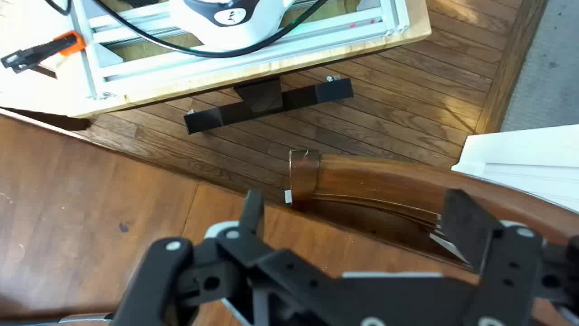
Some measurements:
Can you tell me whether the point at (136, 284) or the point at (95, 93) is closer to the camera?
the point at (136, 284)
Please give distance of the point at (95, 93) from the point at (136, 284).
57.0 centimeters
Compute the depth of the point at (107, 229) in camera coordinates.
56.3 centimeters
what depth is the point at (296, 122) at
138.3 centimeters
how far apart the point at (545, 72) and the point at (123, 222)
160.6 centimeters
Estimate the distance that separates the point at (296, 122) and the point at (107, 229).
93.0 centimeters
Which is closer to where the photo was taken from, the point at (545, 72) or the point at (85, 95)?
the point at (85, 95)
